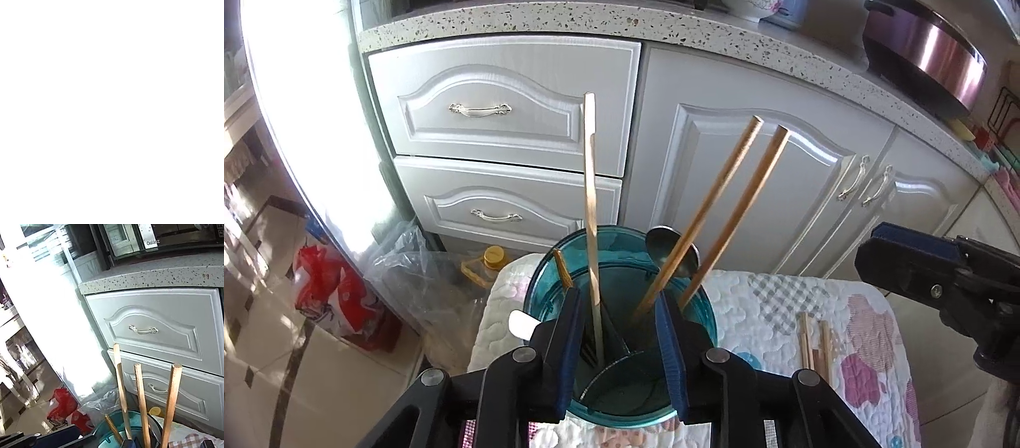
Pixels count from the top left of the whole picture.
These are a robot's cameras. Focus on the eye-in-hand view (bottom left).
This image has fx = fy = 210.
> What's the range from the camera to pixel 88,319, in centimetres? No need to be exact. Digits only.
80
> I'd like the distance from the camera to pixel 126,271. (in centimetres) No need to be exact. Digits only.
54
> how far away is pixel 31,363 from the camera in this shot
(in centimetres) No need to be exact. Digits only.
260
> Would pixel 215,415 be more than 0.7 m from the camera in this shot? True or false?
False
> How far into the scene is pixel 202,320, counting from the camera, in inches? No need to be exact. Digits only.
16
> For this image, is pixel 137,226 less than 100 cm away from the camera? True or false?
True
